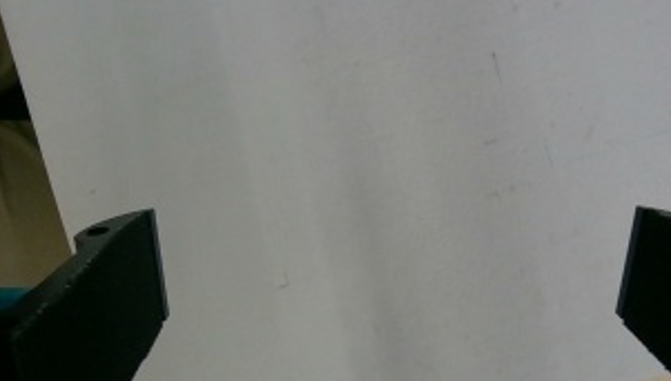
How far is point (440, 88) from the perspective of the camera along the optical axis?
0.824 ft

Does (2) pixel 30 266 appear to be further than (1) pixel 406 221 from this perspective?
Yes

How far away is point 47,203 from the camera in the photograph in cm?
37.5

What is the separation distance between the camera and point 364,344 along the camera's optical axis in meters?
0.25

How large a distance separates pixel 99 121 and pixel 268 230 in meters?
0.10

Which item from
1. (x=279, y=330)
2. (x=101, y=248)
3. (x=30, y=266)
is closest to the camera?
(x=101, y=248)

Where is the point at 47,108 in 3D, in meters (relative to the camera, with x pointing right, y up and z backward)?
(-0.148, 0.042, -0.249)

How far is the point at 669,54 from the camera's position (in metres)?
0.25

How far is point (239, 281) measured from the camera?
24.9 centimetres

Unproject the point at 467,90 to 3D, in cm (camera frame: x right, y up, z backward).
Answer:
(6.8, 5.2, -25.1)

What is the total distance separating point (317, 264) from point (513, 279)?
0.10m

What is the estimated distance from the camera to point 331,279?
249mm

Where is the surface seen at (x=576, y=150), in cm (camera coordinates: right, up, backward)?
(12.5, 2.1, -25.1)

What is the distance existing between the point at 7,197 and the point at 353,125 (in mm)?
293

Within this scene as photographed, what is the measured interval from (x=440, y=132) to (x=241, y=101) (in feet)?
0.34

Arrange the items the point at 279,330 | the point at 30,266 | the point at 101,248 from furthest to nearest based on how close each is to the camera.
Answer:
the point at 30,266 > the point at 279,330 > the point at 101,248

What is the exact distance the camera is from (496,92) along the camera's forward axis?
9.89 inches

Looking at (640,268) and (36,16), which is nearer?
(640,268)

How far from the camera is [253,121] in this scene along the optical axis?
0.820 ft

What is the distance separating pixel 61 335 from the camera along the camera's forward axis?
0.07m

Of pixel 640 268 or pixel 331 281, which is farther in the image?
pixel 331 281

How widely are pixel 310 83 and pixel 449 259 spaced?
115 mm

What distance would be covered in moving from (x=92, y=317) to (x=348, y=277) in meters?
0.18
